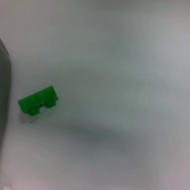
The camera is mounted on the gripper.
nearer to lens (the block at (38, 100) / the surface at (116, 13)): the block at (38, 100)
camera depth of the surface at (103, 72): 22.1cm
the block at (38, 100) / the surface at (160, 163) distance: 11.2cm
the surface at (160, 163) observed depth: 19.9cm
